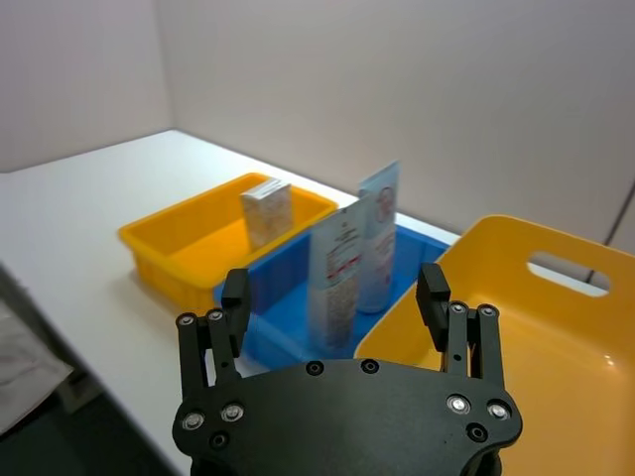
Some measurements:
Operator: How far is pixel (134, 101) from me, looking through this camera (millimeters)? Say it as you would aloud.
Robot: Nine hundred fifty-nine millimetres.
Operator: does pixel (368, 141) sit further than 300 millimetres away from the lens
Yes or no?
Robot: Yes.
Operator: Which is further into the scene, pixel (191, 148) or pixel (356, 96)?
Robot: Pixel (191, 148).
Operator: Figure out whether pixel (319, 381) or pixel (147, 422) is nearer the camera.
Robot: Pixel (319, 381).
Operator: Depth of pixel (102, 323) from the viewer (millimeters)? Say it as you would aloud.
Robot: Four hundred seventy-four millimetres.
